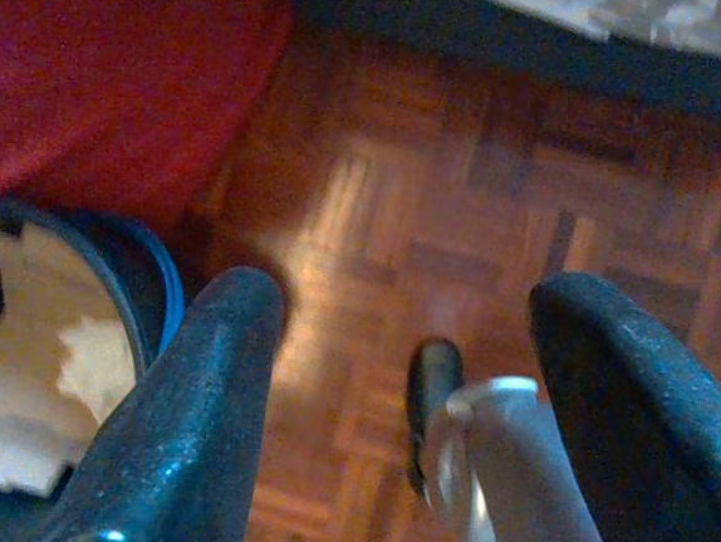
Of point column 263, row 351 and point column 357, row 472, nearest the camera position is point column 263, row 351.
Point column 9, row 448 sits 48.5 cm from the camera.
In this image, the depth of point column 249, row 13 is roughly 52.8 cm.
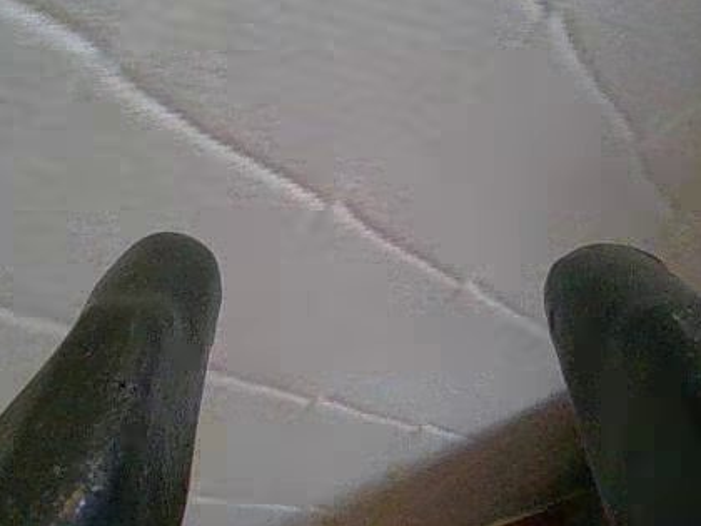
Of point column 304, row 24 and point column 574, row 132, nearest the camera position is point column 304, row 24.
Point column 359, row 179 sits 30.5 cm from the camera.
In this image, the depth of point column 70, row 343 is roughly 7.2 cm.
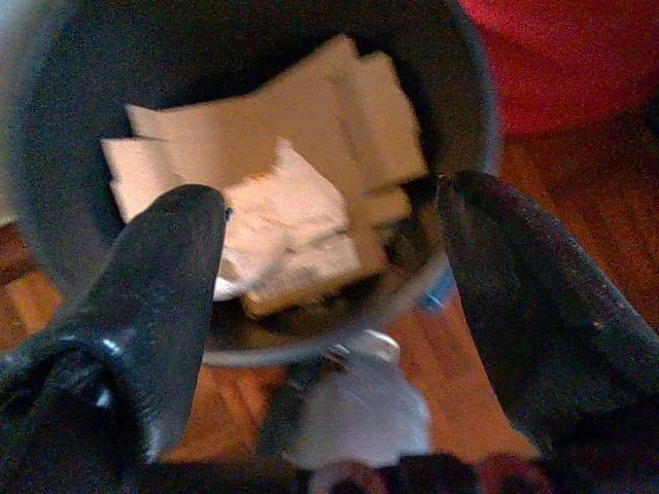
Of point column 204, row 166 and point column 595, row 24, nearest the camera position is point column 595, row 24.
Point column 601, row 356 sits 5.4 cm from the camera.
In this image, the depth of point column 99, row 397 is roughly 5.6 cm.
